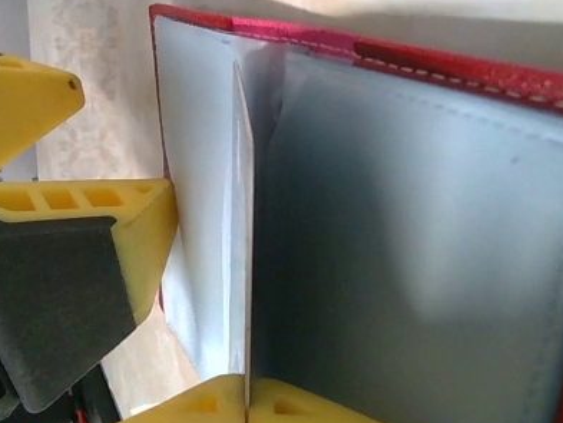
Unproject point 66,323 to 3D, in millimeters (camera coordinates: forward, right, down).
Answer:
(137, -53, 28)

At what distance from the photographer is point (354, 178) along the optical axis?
90 mm

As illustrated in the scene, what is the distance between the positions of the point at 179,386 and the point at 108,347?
0.065m

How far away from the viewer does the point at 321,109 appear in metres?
0.095

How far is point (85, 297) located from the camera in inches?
5.41

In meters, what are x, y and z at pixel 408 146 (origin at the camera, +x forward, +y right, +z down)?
(0.078, 0.017, -0.009)

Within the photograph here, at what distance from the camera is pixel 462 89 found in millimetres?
70

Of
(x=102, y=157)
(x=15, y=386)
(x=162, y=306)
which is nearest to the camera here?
(x=15, y=386)

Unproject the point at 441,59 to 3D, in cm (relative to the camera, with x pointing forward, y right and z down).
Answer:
(7.3, 2.0, -2.0)

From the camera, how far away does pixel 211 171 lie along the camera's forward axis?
5.48 inches

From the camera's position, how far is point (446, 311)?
7.7 centimetres

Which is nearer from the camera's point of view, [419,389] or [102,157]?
[419,389]

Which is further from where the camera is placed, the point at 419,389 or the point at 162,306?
the point at 162,306

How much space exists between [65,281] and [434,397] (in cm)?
9.0

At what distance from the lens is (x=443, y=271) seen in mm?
76

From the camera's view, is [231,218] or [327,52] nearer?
[327,52]

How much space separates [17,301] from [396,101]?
0.097 metres

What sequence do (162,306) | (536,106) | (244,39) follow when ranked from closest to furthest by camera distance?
(536,106) → (244,39) → (162,306)

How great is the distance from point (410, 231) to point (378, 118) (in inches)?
0.67

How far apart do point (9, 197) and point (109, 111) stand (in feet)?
0.437

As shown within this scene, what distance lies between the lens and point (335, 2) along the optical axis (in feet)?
0.321

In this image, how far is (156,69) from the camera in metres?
0.175
